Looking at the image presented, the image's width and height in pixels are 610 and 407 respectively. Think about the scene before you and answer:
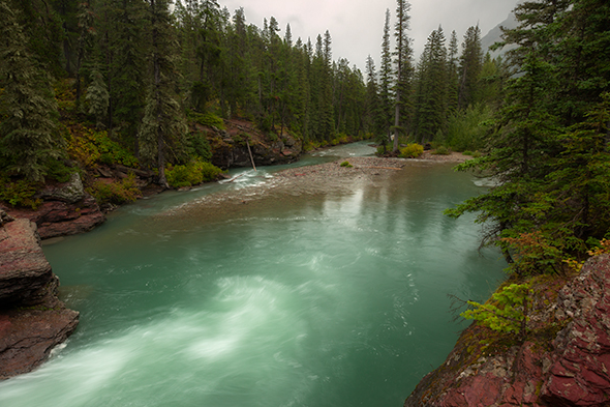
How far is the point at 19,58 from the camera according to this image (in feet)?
41.9

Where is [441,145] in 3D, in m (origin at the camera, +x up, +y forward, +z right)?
(8.81, 49.46, 20.55)

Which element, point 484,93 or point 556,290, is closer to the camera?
point 556,290

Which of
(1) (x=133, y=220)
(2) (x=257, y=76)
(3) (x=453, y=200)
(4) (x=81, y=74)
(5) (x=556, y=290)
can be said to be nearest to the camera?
(5) (x=556, y=290)

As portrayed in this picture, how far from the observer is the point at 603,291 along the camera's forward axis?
3.38m

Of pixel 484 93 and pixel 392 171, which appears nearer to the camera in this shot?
pixel 392 171

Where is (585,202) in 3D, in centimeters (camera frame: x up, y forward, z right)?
(1, 622, 514)

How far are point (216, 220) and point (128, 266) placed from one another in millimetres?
6250

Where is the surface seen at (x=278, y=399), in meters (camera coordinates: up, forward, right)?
(-3.93, 6.01, -0.57)

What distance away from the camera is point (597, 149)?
575 centimetres

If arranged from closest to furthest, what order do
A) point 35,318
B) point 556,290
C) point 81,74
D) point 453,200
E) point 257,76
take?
point 556,290, point 35,318, point 453,200, point 81,74, point 257,76

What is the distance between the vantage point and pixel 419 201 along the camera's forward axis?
21137 millimetres

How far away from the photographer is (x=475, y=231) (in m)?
15.7

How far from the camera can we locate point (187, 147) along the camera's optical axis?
28.4 m

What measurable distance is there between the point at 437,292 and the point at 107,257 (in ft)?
41.3

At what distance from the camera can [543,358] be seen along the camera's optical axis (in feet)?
10.6

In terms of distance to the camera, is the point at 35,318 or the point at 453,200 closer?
the point at 35,318

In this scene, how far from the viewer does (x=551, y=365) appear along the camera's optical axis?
120 inches

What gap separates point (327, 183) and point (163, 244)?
16.6 meters

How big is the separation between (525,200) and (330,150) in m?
52.1

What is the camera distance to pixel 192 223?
1649 cm

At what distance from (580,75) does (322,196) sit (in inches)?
599

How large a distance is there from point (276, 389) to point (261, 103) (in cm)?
4723
